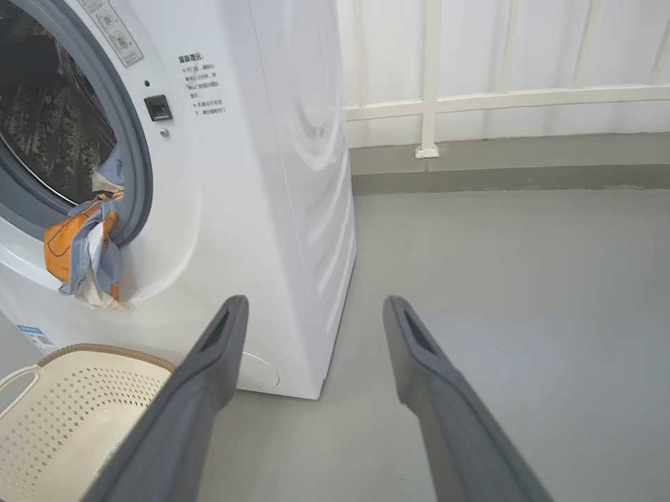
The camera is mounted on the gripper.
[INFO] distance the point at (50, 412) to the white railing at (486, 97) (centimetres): 115
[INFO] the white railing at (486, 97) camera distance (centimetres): 93
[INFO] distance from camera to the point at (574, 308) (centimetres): 61
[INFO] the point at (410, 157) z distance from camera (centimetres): 105
